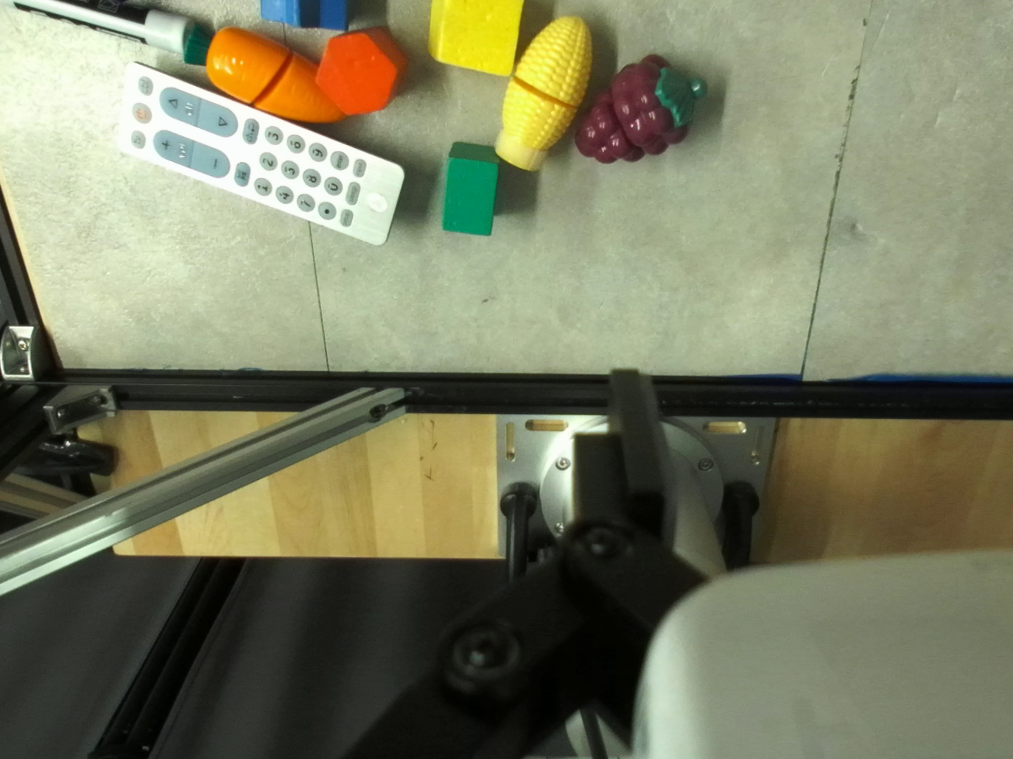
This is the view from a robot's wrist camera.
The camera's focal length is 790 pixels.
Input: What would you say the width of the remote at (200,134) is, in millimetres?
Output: Probably around 47 millimetres.
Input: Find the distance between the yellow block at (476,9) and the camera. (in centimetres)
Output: Depth: 38.2 centimetres.
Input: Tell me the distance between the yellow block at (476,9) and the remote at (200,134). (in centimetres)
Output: approx 16.1 centimetres
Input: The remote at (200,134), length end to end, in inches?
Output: It measures roughly 5.9 inches.
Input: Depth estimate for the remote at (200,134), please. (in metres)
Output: 0.417 metres from the camera.
